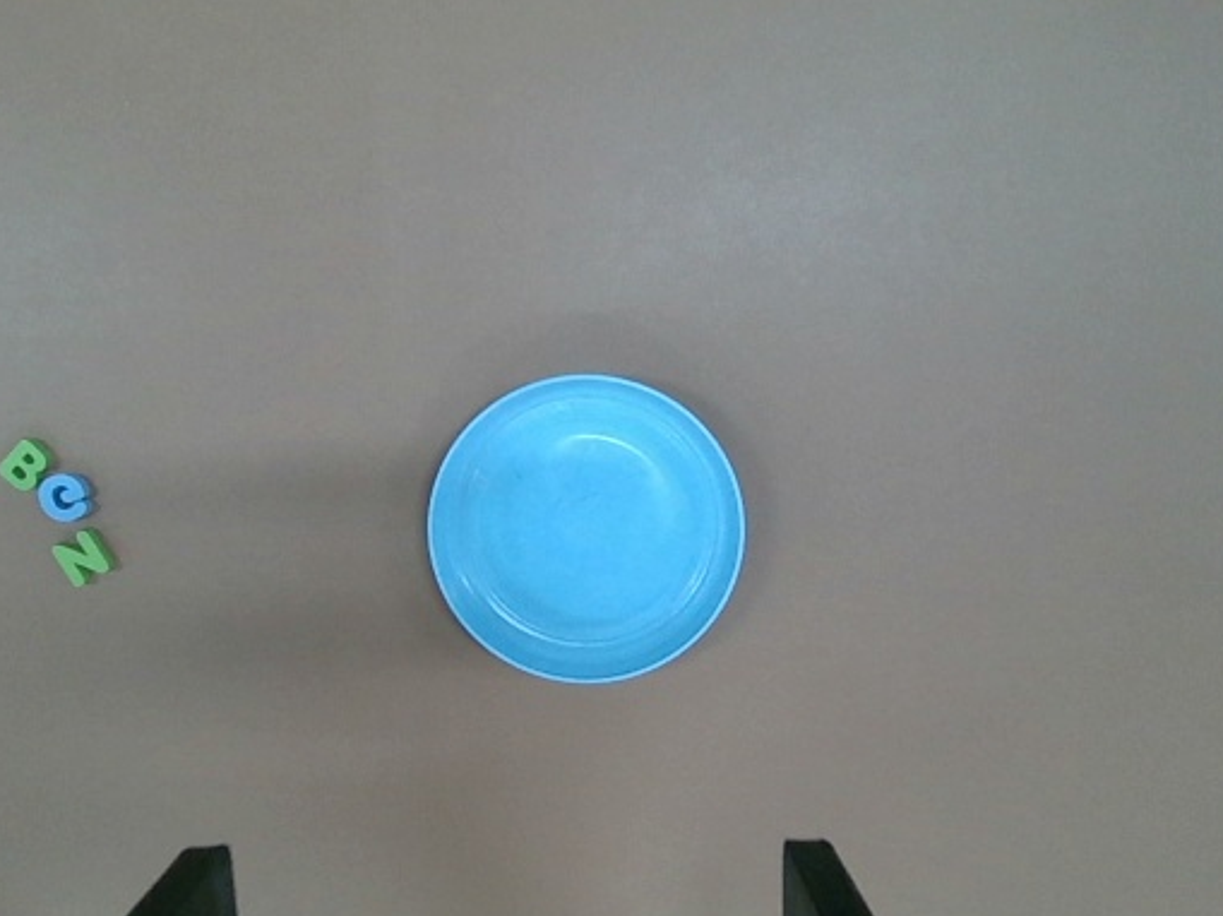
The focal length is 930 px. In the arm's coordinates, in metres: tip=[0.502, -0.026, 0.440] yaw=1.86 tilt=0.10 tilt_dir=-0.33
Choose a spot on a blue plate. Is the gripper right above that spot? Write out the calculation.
Blue plate: pixel (589, 518)
Going straight down, the gripper lands at: (586, 478)
Offset right in the picture ≈ 0.001 m
Offset up in the picture ≈ -0.027 m
Picture right, in the arm's axes = (cos(yaw), sin(yaw)) = (cos(1.86), sin(1.86)) = (-0.285, 0.958)
Picture up, in the arm's axes = (-sin(yaw), cos(yaw)) = (-0.958, -0.285)
Move = offset right × picture right + offset up × picture up = 0.001 × (-0.285, 0.958) + (-0.027) × (-0.958, -0.285) = (0.026, 0.009) m
Target = tip + move = (0.502, -0.026) + (0.026, 0.009) = (0.528, -0.017) m
Distance to move = √(0.026² + 0.009²) = 0.028 m
Lined up (within 0.02 m)? 0.028 ≥ 0.02, so no
